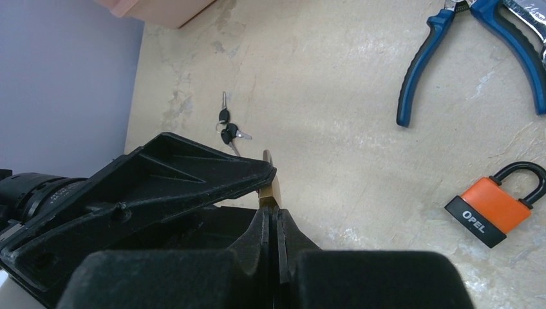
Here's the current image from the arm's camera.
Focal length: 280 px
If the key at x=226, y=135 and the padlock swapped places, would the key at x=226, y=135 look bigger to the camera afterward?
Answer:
yes
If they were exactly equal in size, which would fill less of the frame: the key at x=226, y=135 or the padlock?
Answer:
the key
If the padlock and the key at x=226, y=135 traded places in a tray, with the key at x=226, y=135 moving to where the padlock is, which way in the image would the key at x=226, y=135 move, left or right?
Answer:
right
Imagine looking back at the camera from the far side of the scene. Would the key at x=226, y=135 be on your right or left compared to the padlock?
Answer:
right
